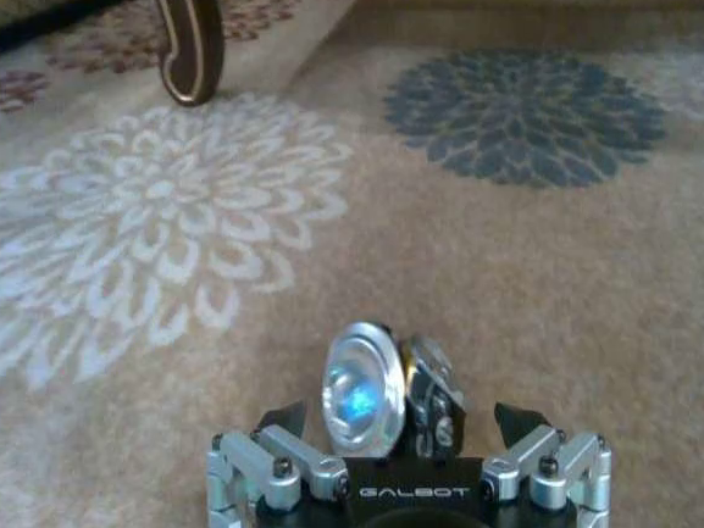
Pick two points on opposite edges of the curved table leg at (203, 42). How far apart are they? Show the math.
Physical size ≈ 8.1 cm
Edges: (167, 45), (224, 41)
Size in pixels = √((224 - 167)² + (45 - 41)²) = 57 px
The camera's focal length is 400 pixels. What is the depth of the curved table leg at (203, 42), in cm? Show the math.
Distance = focal length · physical size / size in pixels = 400 · 8.1 / 57 = 56.8 cm
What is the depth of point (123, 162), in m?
0.509
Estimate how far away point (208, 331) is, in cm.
32.3
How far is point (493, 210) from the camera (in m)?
0.402
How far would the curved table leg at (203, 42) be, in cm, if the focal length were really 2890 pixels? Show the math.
Distance = focal length · physical size / size in pixels = 2890 · 8.1 / 57 = 410.7 cm
